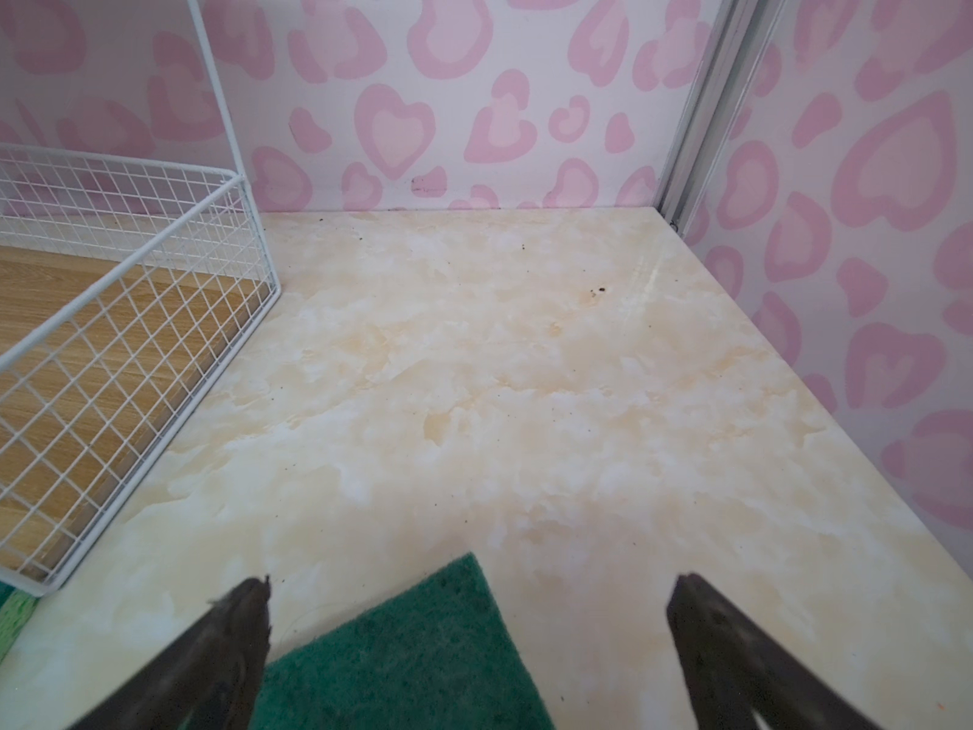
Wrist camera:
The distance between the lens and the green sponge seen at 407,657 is 14 centimetres.
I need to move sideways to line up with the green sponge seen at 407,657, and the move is 2 centimetres left.
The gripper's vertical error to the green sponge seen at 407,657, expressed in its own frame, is 6 centimetres down.
